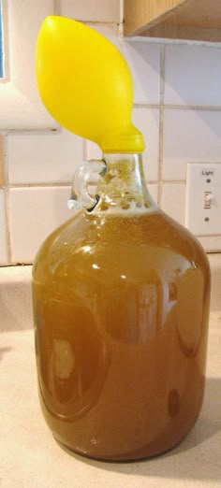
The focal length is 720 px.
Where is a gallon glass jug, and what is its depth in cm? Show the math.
Location: (120, 319)
Edges: (111, 153), (123, 459)
Size in pixels = √((123 - 111)² + (459 - 153)²) = 306 px
True size ≈ 28.2 cm
Distance from the camera = focal length × true size / size in pixels = 720 × 28.2 / 306 = 66.4 cm
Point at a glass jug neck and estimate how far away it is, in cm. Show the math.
Location: (124, 184)
Edges: (118, 154), (127, 209)
Size in pixels = √((127 - 118)² + (209 - 154)²) = 56 px
True size ≈ 5.3 cm
Distance from the camera = focal length × true size / size in pixels = 720 × 5.3 / 56 = 68.1 cm
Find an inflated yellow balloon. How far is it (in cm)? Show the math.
Location: (86, 84)
Edges: (46, 18), (126, 151)
Size in pixels = √((126 - 46)² + (151 - 18)²) = 155 px
True size ≈ 13.7 cm
Distance from the camera = focal length × true size / size in pixels = 720 × 13.7 / 155 = 63.6 cm
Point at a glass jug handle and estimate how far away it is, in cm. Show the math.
Location: (86, 184)
Edges: (77, 209), (96, 159)
Size in pixels = √((96 - 77)² + (209 - 159)²) = 53 px
True size ≈ 5.1 cm
Distance from the camera = focal length × true size / size in pixels = 720 × 5.1 / 53 = 69.3 cm
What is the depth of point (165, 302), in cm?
64.4
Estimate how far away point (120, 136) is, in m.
0.643
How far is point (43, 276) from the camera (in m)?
0.673
